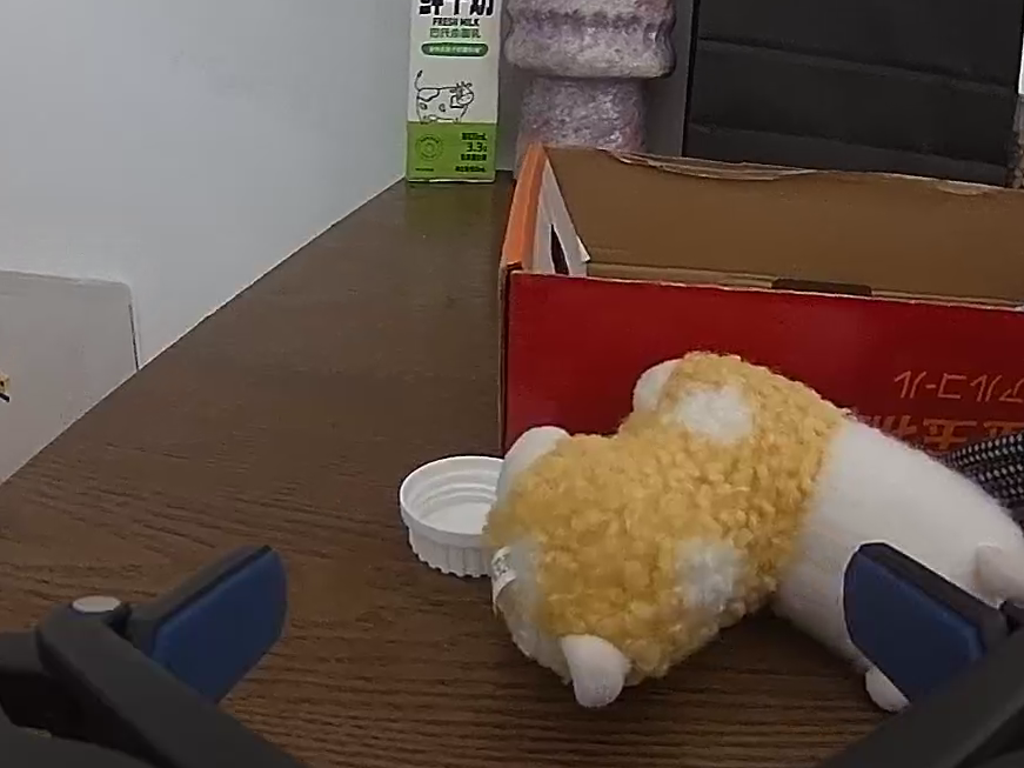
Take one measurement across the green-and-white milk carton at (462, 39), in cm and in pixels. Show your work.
Real span ≈ 6.9 cm
Endpoints: (413, 38), (500, 41)
Span in the image = √((500 - 413)² + (41 - 38)²) = 87 px
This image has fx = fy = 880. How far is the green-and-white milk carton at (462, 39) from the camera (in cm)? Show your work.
Depth = focal length · real span / span in the image = 880 · 6.9 / 87 = 69.8 cm
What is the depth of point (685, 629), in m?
0.178
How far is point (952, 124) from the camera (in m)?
0.620
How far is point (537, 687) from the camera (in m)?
0.197
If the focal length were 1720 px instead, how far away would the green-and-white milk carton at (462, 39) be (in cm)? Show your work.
Depth = focal length · real span / span in the image = 1720 · 6.9 / 87 = 136.4 cm
